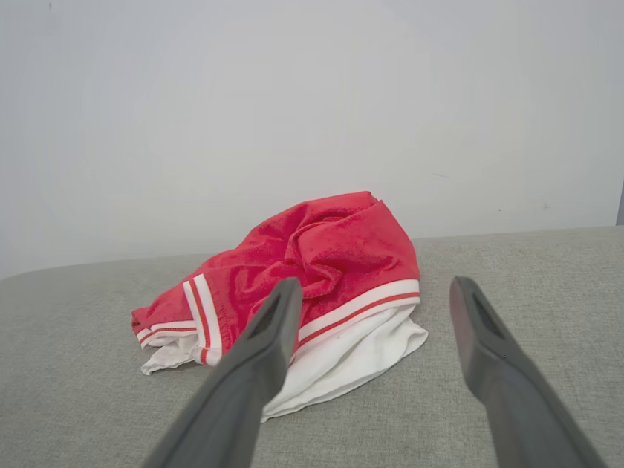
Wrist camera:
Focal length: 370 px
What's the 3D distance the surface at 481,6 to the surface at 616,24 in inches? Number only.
6.4
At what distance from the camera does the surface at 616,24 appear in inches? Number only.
14.6
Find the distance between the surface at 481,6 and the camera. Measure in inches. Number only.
15.7
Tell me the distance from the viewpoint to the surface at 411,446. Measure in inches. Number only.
7.7
